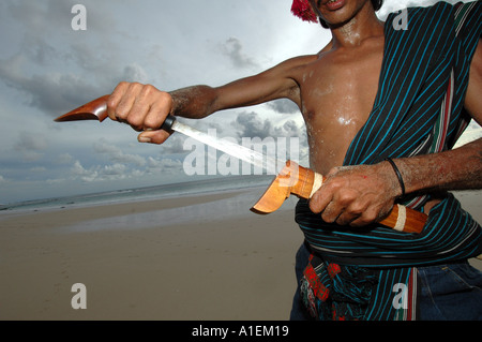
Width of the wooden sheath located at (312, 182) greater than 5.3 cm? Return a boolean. false
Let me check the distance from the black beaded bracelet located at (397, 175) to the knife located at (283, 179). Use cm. 16.8
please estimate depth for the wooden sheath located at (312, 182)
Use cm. 44.8
